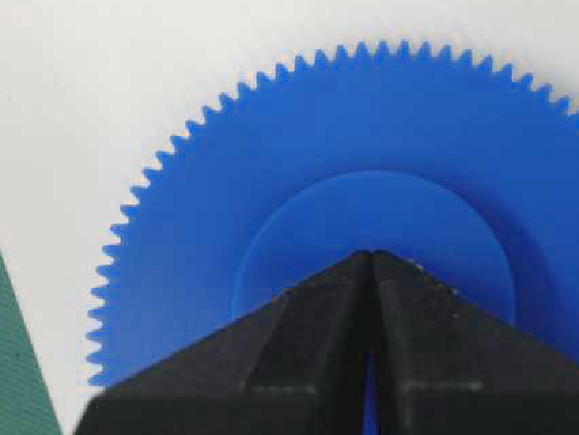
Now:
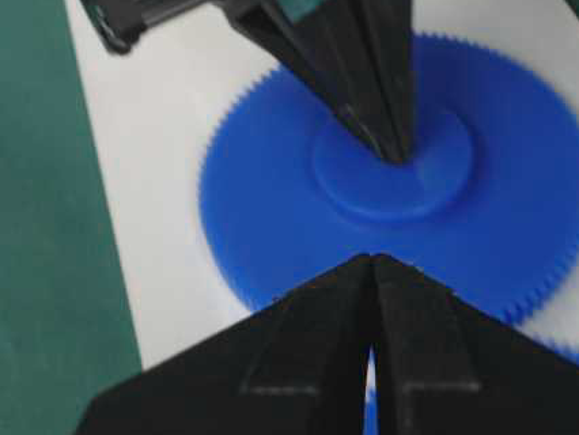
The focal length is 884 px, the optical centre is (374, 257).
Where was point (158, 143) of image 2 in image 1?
out of view
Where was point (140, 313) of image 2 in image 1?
out of view
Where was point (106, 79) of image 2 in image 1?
out of view
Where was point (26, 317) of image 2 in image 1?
out of view
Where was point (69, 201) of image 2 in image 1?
out of view
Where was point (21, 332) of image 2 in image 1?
out of view
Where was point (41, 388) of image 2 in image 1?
out of view
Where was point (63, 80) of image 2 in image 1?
out of view
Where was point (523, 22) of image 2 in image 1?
out of view
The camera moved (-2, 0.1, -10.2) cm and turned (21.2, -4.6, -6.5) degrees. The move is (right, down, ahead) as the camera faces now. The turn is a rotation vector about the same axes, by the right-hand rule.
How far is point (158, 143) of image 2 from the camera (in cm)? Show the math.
In image 1: out of view, so can't triangulate
Estimated depth ≈ 38.7 cm
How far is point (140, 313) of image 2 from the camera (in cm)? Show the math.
In image 1: out of view, so can't triangulate
Estimated depth ≈ 34.1 cm
